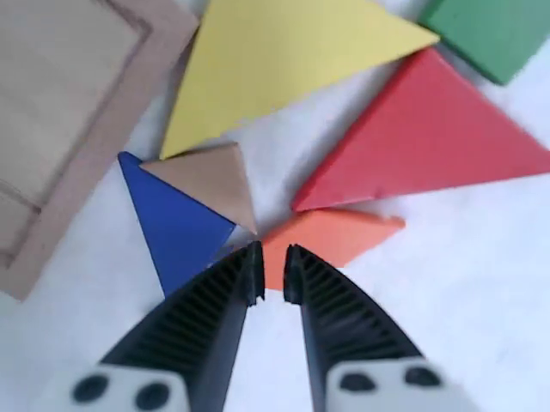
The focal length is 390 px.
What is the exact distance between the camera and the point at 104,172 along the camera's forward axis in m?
0.146

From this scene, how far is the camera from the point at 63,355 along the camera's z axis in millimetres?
178

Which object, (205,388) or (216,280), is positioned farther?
(216,280)

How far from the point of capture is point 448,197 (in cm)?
15.3

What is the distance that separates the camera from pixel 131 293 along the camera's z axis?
0.546 feet

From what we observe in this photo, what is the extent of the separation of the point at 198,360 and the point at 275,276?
71mm

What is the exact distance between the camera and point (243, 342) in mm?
176

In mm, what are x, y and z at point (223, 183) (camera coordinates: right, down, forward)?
(-17, -6, 141)

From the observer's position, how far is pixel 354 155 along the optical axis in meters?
0.137

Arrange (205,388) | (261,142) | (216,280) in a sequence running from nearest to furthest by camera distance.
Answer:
(205,388) < (216,280) < (261,142)

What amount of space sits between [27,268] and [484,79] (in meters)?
0.189

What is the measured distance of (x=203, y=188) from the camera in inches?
5.61

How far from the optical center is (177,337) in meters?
0.090

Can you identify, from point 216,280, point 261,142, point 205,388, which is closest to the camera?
point 205,388

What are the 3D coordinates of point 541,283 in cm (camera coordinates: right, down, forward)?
(11.6, 3.6, 16.7)

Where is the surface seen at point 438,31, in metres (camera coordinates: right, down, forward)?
(0.053, -0.053, 0.123)

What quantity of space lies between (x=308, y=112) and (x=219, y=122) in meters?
0.032

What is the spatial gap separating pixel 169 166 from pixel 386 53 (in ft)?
0.272

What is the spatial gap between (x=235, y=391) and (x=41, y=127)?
5.57 inches

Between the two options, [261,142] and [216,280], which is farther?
[261,142]

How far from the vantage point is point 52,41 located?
0.131 metres

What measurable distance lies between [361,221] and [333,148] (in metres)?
0.029

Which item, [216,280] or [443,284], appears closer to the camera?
[216,280]
